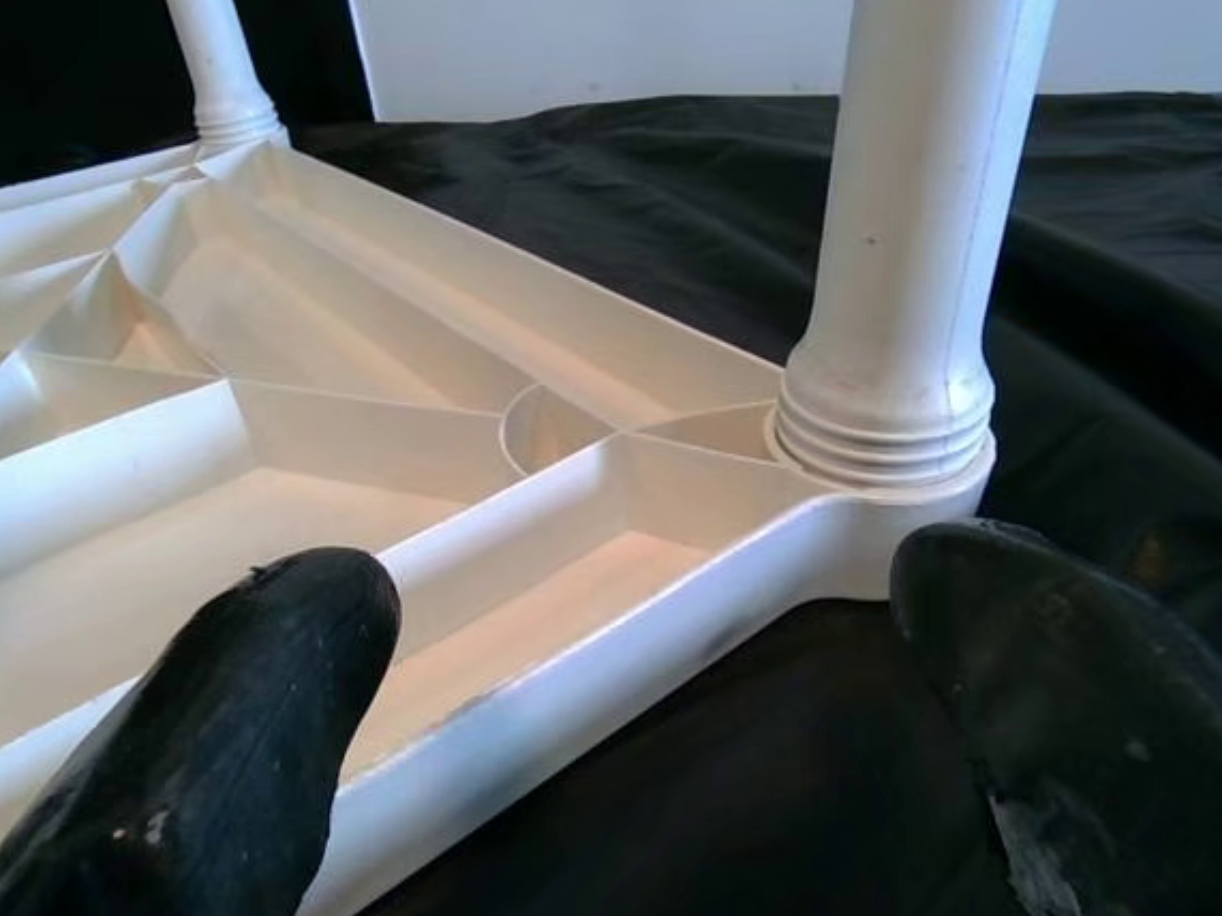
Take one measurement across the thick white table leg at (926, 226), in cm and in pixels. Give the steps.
Physical size ≈ 3.3 cm
Edge pixels: (826, 211), (1000, 238)
Apparent size = √((1000 - 826)² + (238 - 211)²) = 176 px
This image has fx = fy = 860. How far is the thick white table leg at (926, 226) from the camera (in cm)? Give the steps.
Depth = focal length · physical size / apparent size = 860 · 3.3 / 176 = 16.1 cm
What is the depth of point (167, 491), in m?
0.240
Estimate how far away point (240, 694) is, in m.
0.068
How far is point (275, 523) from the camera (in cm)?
23.0
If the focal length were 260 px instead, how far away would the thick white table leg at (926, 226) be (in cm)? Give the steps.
Depth = focal length · physical size / apparent size = 260 · 3.3 / 176 = 4.9 cm
